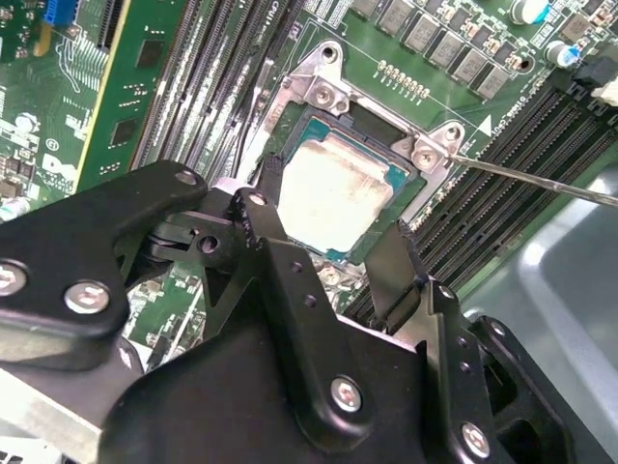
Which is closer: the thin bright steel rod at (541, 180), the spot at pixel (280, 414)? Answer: The spot at pixel (280, 414) is nearer the lens.
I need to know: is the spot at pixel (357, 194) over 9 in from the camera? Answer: no
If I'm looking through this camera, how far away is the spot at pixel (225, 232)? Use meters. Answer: Roughly 0.103 m from the viewpoint.
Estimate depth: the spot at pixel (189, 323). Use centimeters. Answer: Close to 21.3 cm.
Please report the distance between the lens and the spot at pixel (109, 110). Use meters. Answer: It's about 0.121 m away.
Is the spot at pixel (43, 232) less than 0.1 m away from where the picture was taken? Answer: yes
